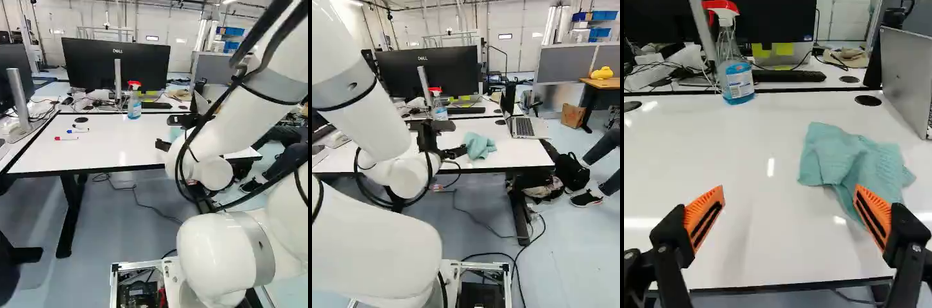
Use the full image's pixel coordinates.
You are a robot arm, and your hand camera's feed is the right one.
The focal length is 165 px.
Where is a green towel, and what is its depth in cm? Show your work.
Location: (853, 162)
Endpoints: (799, 161), (901, 191)
Apparent span = √((901 − 799)² + (191 − 161)²) = 106 px
Real span ≈ 17.1 cm
Distance from the camera = focal length × real span ÷ apparent span = 165 × 17.1 ÷ 106 = 26.6 cm
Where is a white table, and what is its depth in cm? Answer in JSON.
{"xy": [760, 247], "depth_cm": 21.9}
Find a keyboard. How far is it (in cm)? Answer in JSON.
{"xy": [789, 76], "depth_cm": 70.1}
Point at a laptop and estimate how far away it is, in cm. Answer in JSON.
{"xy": [908, 79], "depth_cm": 39.9}
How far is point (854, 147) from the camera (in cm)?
26.8
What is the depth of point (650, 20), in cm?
57.5
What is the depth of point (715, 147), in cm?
38.3
